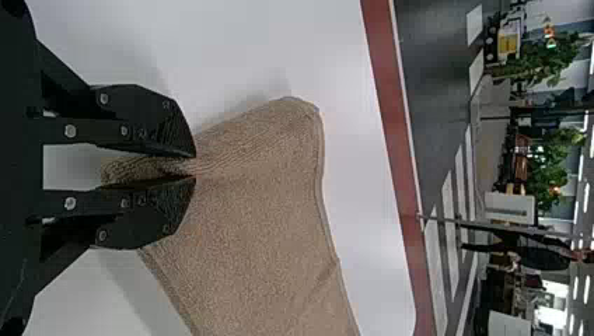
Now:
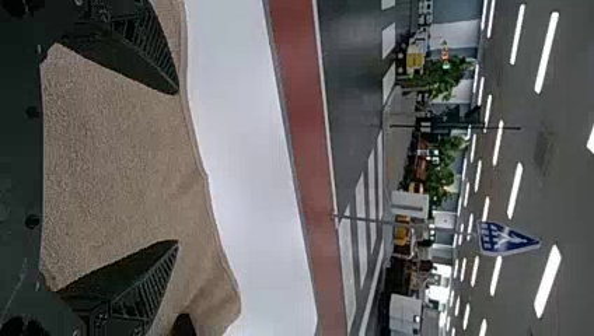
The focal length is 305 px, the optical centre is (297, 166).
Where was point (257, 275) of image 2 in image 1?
[345, 244]
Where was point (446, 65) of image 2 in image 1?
[551, 44]
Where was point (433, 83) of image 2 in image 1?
[534, 67]
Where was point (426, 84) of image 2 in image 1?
[524, 69]
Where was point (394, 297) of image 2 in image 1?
[493, 315]
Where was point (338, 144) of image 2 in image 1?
[421, 139]
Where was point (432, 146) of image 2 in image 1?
[534, 141]
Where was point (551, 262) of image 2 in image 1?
out of view
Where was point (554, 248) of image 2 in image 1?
out of view
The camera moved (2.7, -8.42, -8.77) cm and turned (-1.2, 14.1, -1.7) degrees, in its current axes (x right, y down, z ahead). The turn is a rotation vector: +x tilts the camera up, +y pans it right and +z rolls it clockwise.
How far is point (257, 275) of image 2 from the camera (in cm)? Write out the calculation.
Same point in image 1: (345, 244)
Lens distortion: small
Without the rotation = (345, 244) rotated by (1.2, -14.1, 1.7) degrees = (267, 237)
Shift in y = 237 - 275 = -38 px
Pixels from centre = 237 - 166 = 71 px
Depth = (focal length * move down - pixels from centre * move ahead) / shift = (305 * (-8.42) - 71 * (-8.77)) / (-38) = (-2568.1 - (-622.67)) / (-38) = -1945.43 / (-38) = 51.2 cm
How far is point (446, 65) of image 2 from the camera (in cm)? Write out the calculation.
Same point in image 1: (551, 44)
Lens distortion: small
Without the rotation = (551, 44) rotated by (1.2, -14.1, 1.7) degrees = (448, 61)
Shift in y = 61 - 65 = -4 px, too small to triangulate
Depth by eye ~ 825.3 cm
